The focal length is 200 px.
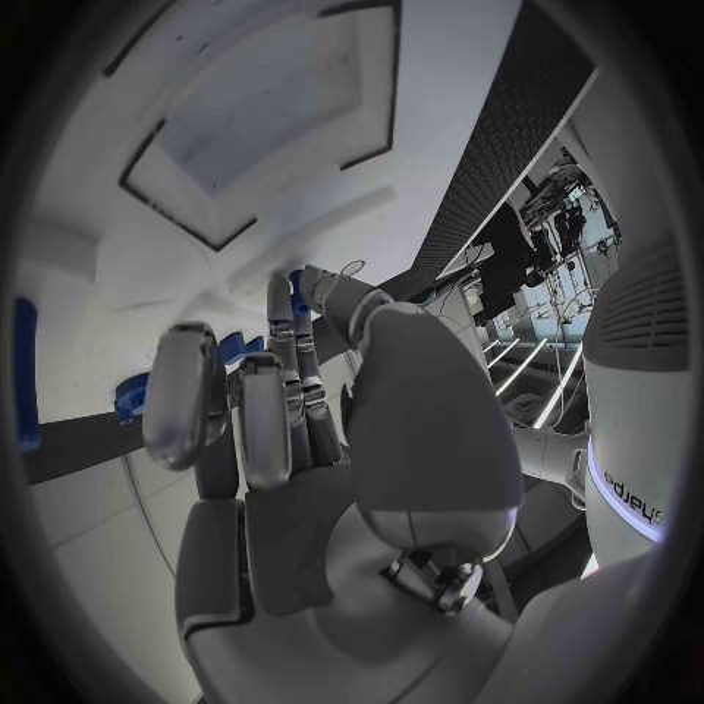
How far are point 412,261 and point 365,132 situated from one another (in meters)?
0.208

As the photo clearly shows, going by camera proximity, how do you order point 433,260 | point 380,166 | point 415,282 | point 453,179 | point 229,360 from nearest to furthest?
point 380,166 < point 453,179 < point 229,360 < point 433,260 < point 415,282

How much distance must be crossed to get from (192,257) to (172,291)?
0.074 ft

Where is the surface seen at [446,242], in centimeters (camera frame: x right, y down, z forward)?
(13.6, -11.8, 23.3)

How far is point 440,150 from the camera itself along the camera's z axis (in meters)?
0.077

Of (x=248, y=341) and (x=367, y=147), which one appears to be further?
(x=248, y=341)

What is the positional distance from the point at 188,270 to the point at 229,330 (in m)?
0.077

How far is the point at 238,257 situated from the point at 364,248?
0.090 meters

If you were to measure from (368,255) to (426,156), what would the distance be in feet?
0.271

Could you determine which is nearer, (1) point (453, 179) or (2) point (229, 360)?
(1) point (453, 179)

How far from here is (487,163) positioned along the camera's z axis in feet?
0.332

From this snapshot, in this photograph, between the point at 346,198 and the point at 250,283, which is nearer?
the point at 346,198

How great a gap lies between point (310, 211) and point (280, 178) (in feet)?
0.112

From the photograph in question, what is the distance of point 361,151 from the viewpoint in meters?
0.050

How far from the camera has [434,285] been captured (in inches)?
21.77

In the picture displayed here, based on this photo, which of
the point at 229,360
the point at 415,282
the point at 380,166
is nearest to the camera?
the point at 380,166

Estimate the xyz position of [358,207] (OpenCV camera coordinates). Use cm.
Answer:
(0.6, -6.2, 9.6)

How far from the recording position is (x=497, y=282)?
0.982m

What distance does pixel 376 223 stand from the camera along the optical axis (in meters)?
0.119

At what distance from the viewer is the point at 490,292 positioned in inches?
38.40

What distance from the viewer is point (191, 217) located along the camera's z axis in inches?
1.66

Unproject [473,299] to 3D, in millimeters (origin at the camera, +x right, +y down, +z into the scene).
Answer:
(1545, -500, 2093)

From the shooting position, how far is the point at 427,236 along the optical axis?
7.50 inches
